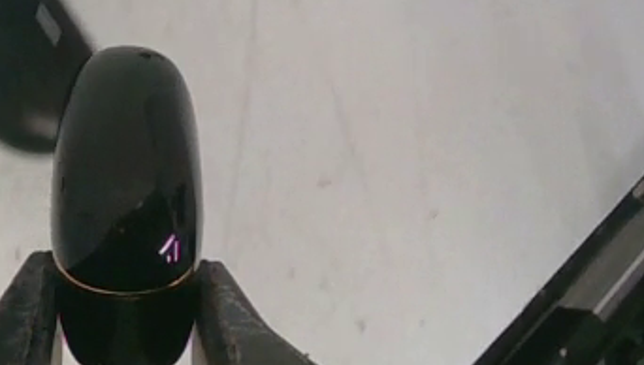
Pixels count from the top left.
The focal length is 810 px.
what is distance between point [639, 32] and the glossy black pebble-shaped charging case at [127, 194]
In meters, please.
It comes to 0.400 m.
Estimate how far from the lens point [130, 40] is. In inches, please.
Maybe 9.8 in.
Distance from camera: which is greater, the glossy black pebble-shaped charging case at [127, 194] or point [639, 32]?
Point [639, 32] is deeper.
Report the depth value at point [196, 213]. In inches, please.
I'd estimate 4.8 in.
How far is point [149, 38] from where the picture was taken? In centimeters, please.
Roughly 25.4 cm.
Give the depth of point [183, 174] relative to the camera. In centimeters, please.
I'd estimate 12.3 cm.
